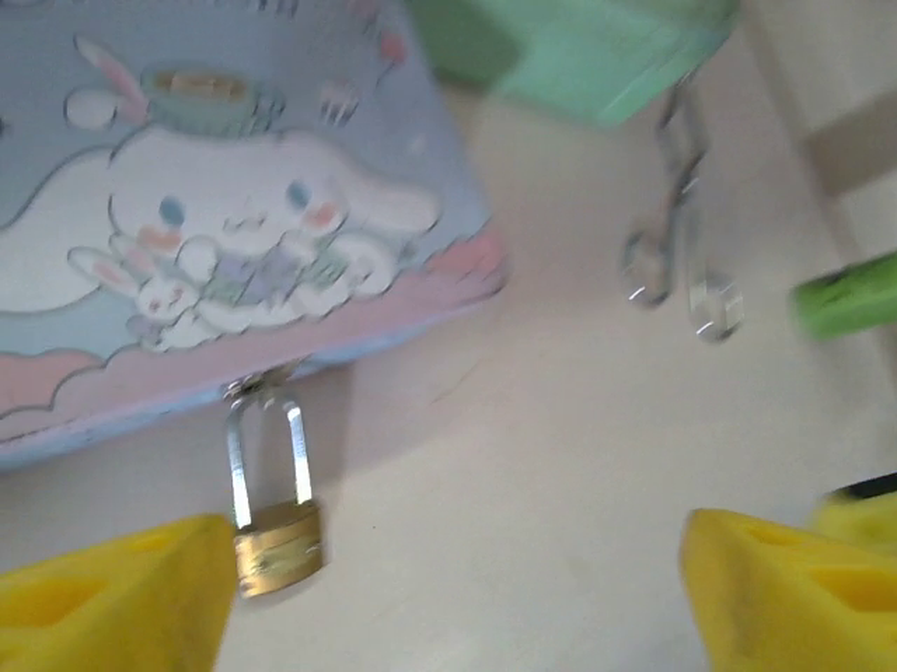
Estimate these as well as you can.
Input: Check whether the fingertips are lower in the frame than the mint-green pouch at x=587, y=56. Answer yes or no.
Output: Yes.
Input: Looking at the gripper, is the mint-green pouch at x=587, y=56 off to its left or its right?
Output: Going by the photo, right.
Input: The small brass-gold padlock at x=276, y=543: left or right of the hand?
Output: Left.
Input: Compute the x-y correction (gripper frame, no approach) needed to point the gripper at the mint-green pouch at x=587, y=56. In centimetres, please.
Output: To center the mint-green pouch at x=587, y=56 on the tool axis, the gripper moves 7.2 centimetres to the right and 8.0 centimetres up.
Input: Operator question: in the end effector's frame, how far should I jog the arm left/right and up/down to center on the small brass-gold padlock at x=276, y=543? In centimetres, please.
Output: It's 6.0 centimetres to the left and 7.1 centimetres down in the gripper's frame.
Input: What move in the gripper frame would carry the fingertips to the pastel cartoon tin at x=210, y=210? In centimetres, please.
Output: The hand-frame displacement from the fingertips to the pastel cartoon tin at x=210, y=210 is 6.6 centimetres to the left, 3.8 centimetres up and 7.8 centimetres forward.
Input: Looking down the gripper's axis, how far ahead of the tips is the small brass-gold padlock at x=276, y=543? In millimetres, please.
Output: 66 millimetres.
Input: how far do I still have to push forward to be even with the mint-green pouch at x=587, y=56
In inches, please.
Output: 10.5 inches.
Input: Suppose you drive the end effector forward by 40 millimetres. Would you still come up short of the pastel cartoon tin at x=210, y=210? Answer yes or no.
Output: yes
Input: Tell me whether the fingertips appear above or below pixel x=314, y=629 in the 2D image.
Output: The fingertips appear above pixel x=314, y=629 in the 2D image.
